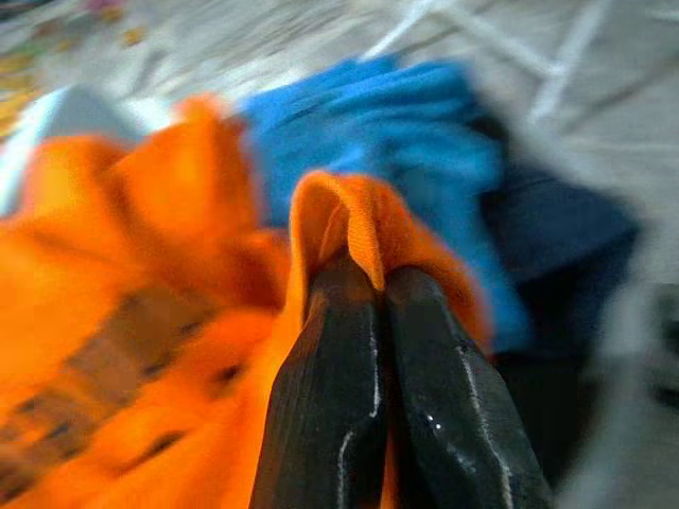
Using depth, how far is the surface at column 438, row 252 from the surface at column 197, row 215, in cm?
The distance from the surface at column 438, row 252 to the surface at column 197, row 215 is 9.3 centimeters.
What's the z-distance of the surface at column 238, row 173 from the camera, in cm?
Relative to the camera, the surface at column 238, row 173 sits at a depth of 17.4 centimeters.
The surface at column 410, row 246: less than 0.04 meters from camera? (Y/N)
N
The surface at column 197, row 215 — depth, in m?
The surface at column 197, row 215 lies at roughly 0.152 meters from the camera.
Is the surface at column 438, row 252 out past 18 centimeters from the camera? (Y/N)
N
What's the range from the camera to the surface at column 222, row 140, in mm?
Measured from the camera, the surface at column 222, row 140 is 181 millimeters away.
